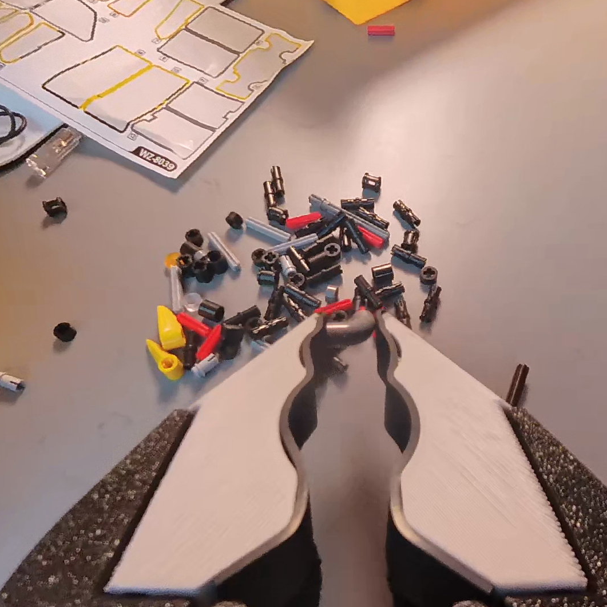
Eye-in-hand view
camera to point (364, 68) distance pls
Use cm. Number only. 28.2
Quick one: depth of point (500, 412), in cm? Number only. 8.9
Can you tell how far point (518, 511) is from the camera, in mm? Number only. 66
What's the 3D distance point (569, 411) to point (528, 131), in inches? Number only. 6.0
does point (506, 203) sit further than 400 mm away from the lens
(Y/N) N
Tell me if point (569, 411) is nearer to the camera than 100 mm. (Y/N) N
